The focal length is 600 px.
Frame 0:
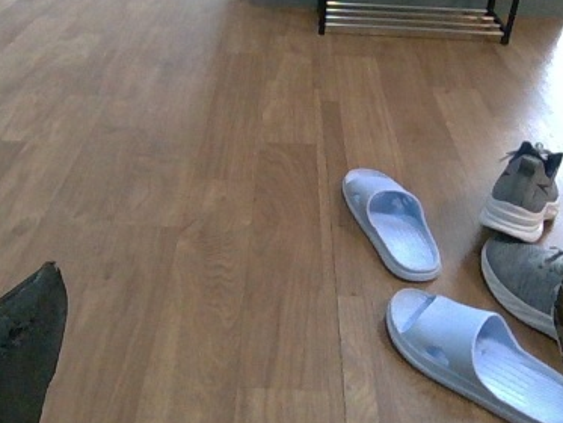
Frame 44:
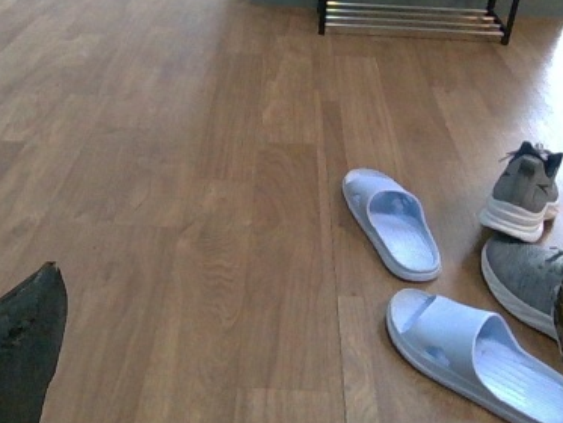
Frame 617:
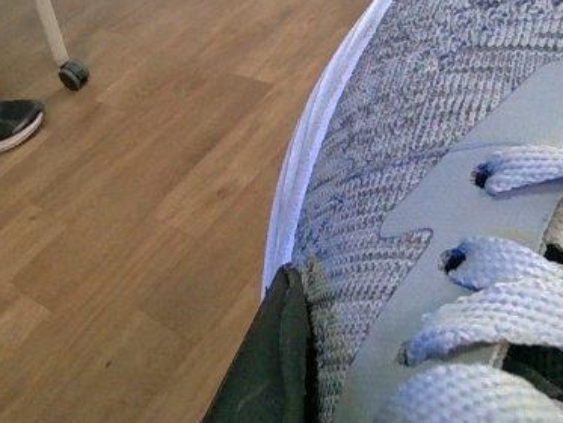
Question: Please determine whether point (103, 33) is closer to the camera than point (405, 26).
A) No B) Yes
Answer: A)

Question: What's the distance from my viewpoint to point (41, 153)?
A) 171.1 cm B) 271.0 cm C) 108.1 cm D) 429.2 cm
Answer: C)

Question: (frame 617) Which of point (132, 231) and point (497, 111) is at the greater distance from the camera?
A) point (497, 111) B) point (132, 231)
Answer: B)

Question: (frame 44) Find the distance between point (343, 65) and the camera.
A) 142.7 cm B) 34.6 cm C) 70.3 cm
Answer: A)

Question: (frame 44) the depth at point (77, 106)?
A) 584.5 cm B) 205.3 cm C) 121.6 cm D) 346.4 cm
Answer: C)

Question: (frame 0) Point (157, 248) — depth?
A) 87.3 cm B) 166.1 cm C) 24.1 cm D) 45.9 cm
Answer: A)

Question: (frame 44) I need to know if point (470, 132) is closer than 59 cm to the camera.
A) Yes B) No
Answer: B)

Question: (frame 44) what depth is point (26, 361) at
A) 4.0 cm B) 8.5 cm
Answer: B)

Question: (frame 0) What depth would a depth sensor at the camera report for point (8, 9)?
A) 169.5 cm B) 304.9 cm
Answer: A)

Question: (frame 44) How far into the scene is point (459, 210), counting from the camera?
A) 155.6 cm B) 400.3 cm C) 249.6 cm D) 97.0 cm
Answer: D)

